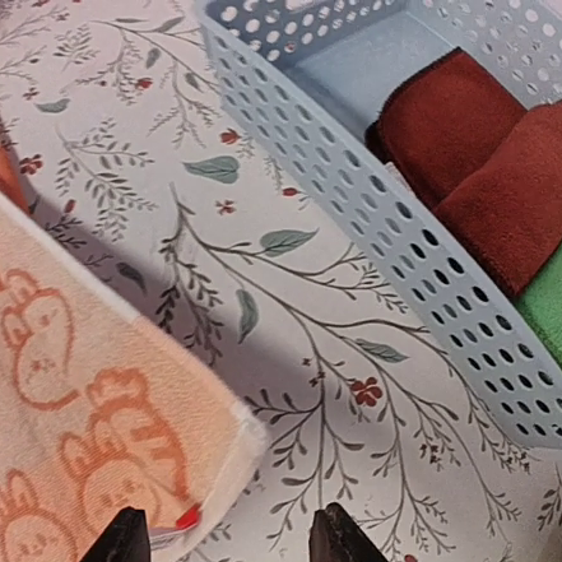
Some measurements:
Compared with the jaws, the towel at x=511, y=213 is further to the right in the image.
With the basket at x=307, y=73 as the reference, the towel at x=511, y=213 lies to the right in the picture.
the basket at x=307, y=73 is the destination; in depth from the camera, the towel at x=511, y=213 goes farther
The vertical direction in the image that takes the gripper toward the basket at x=307, y=73 is up.
